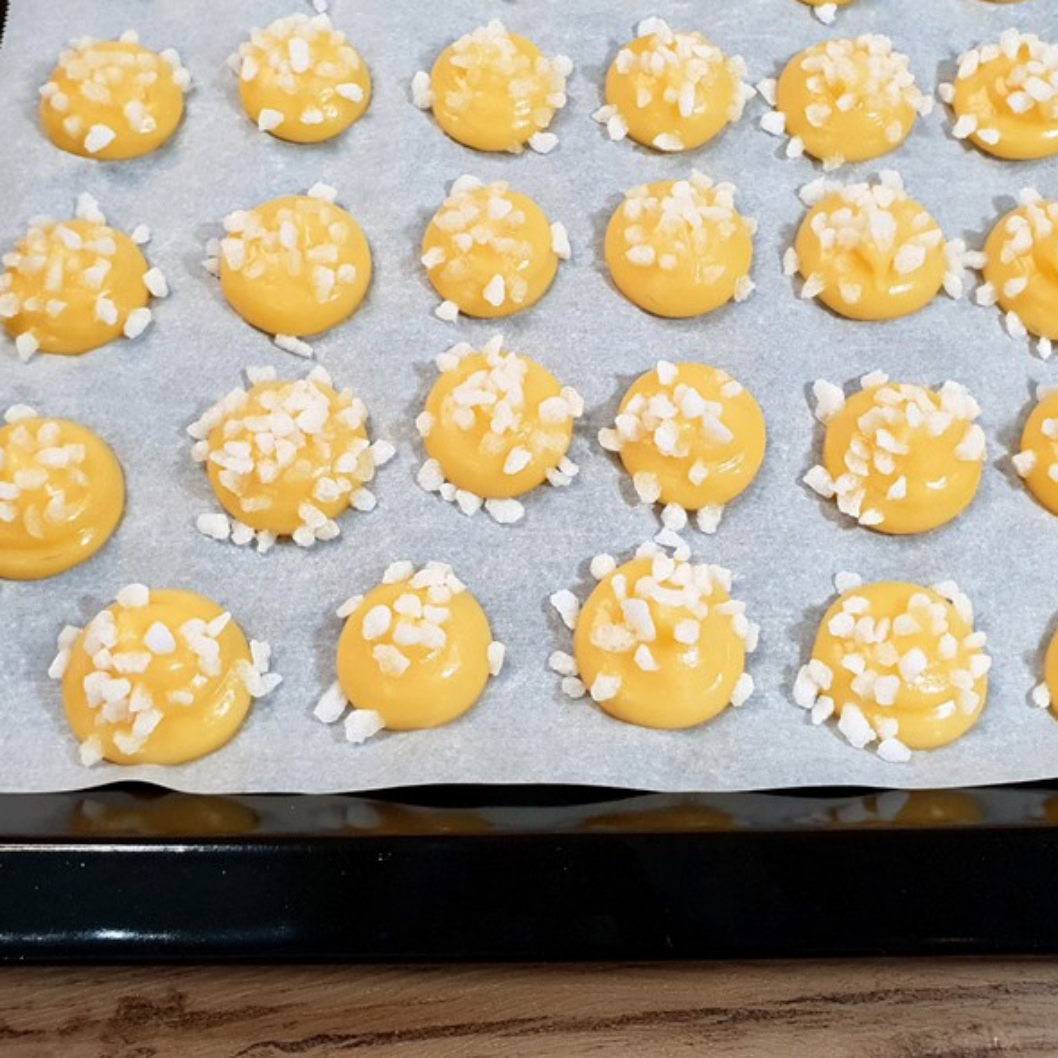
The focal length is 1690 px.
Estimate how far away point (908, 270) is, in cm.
43.8
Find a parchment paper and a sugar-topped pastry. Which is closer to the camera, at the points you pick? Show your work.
Parchment paper: at (586, 336), depth ≈ 44.4 cm
Sugar-topped pastry: at (158, 678), depth ≈ 38.1 cm
Comparison: 38.1 < 44.4
Answer: sugar-topped pastry
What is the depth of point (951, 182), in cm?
46.5
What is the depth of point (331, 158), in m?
0.468
